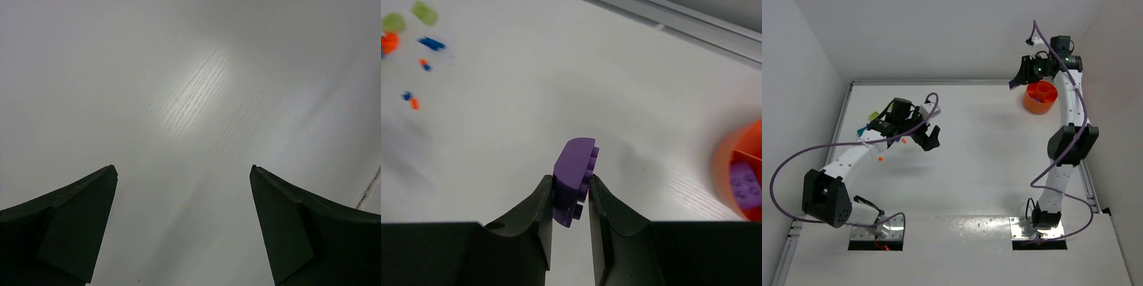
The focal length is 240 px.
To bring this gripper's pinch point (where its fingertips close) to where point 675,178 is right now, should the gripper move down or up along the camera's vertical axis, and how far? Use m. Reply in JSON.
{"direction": "down", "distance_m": 0.031}

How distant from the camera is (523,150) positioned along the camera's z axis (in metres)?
0.454

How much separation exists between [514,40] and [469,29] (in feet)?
0.391

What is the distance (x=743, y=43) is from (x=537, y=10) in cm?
37.1

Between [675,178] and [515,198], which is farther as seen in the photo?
[515,198]

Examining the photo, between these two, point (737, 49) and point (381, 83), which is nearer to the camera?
point (737, 49)

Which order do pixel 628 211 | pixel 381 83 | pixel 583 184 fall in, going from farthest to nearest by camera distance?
1. pixel 381 83
2. pixel 583 184
3. pixel 628 211

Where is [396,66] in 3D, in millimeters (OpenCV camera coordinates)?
(-439, -196, 566)

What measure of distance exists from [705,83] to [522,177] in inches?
14.05

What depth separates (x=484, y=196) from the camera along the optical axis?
0.473 meters

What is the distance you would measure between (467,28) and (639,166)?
465mm

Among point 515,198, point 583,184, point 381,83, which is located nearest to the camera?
point 583,184

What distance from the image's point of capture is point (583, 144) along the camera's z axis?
158 millimetres

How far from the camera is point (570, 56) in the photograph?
1.429 feet

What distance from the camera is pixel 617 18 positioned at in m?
0.413

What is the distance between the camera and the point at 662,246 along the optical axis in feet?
0.116

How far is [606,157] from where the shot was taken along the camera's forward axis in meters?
0.406

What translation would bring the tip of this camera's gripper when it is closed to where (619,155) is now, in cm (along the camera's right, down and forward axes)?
(7.8, -0.5, 25.1)

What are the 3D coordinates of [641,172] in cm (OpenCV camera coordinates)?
(11.0, 4.4, 38.8)

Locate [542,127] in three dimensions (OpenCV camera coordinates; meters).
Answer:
(-0.064, -0.035, 0.444)

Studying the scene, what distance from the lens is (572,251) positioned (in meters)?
0.415

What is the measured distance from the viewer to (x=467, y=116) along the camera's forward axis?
497 millimetres

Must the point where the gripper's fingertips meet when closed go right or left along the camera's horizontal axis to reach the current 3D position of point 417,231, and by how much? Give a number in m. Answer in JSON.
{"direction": "left", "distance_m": 0.020}

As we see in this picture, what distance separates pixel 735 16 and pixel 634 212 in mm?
429

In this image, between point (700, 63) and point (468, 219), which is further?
point (468, 219)

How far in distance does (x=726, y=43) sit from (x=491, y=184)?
19.13 inches

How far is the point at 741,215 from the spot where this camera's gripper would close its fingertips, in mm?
243
